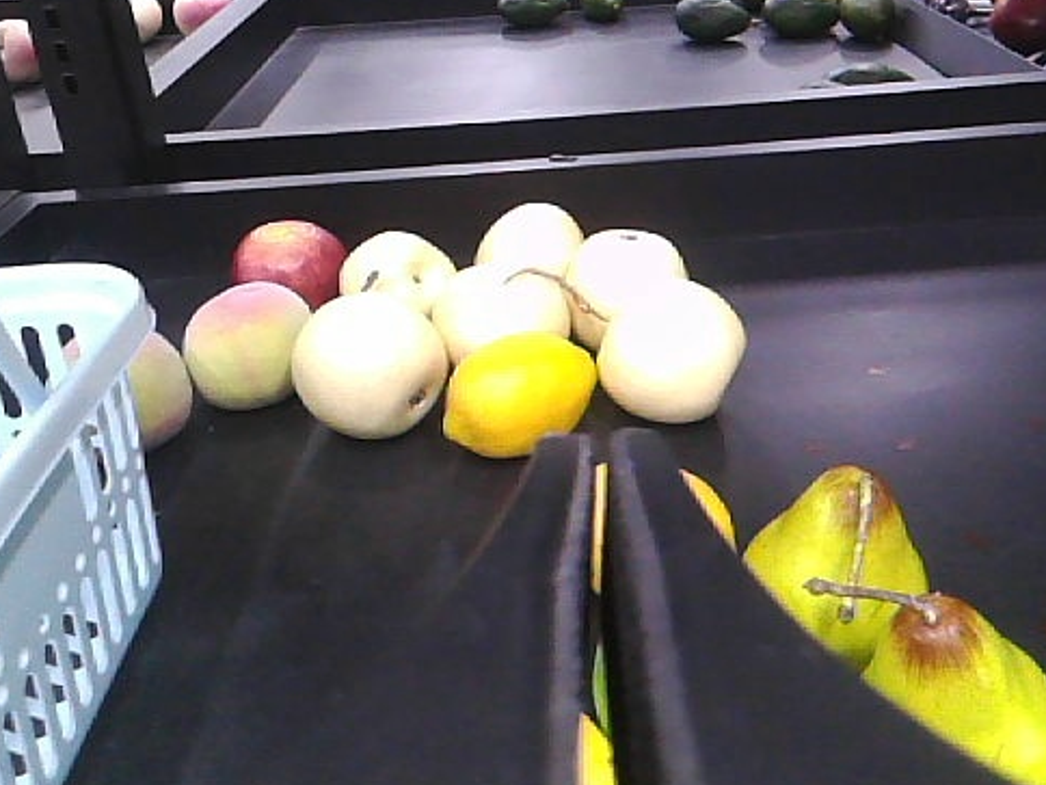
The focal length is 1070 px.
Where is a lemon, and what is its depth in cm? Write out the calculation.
Pixel: (521, 388)
Endpoints: (487, 455), (547, 334)
Apparent span = √((547 - 487)² + (455 - 334)²) = 135 px
Actual span ≈ 7.5 cm
Distance = focal length · actual span / apparent span = 1070 · 7.5 / 135 = 59.4 cm
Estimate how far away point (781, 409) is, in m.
0.622
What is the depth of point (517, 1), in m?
1.495
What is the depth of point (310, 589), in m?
0.514
